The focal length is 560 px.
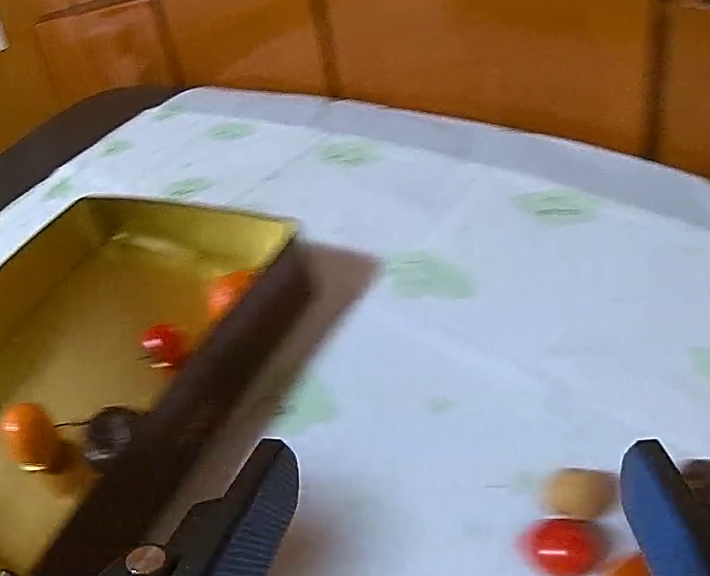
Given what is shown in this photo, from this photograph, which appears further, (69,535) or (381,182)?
(381,182)

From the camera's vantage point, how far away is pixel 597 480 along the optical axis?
0.224 m

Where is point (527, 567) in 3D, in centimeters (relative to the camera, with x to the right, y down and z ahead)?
(7.2, 12.5, 21.8)

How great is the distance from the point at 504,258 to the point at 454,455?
0.496 feet

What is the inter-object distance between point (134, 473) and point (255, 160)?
36.4 cm

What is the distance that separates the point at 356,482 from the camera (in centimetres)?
26.8

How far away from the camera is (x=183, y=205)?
1.337 feet

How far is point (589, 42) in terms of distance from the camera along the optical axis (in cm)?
40.6

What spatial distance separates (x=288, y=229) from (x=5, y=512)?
0.875 feet

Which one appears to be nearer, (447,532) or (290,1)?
(447,532)

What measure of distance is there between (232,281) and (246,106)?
1.325 ft

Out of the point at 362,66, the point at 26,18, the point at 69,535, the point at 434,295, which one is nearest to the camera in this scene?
the point at 69,535

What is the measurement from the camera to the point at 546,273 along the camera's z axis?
0.348m

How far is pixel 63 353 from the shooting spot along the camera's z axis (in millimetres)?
393

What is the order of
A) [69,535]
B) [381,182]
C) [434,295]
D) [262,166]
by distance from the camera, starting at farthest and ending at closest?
[262,166], [381,182], [434,295], [69,535]

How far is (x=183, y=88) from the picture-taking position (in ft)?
2.675

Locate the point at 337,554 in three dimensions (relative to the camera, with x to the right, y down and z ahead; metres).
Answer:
(-0.012, 0.124, 0.242)

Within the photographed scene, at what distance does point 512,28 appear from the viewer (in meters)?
0.448

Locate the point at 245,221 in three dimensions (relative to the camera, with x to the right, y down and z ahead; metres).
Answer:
(-0.076, -0.045, 0.376)

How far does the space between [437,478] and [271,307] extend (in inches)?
5.59

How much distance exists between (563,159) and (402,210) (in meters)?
0.147

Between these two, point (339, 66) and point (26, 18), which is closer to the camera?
point (339, 66)

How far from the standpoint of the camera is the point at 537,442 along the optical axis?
0.263m
